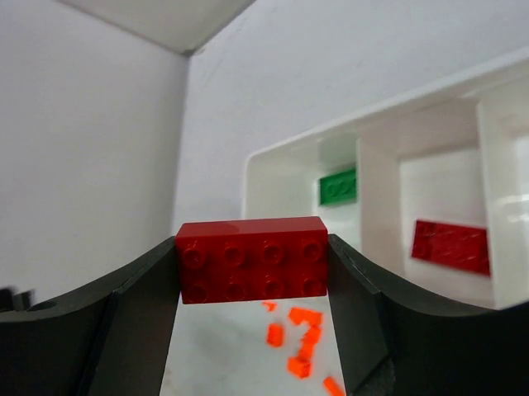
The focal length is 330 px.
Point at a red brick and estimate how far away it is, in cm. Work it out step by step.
Position in the image: (252, 257)
Edges: (179, 264), (326, 256)
Apparent size = sqrt((326 - 179)^2 + (264 - 256)^2) = 147 px
Real size: about 6.0 cm
Depth = focal length * real size / apparent size = 330 * 6.0 / 147 = 13.5 cm
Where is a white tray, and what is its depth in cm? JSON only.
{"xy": [378, 206], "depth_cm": 26.3}
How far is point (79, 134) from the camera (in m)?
0.660
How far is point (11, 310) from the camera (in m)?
0.284
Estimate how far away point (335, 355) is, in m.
0.329
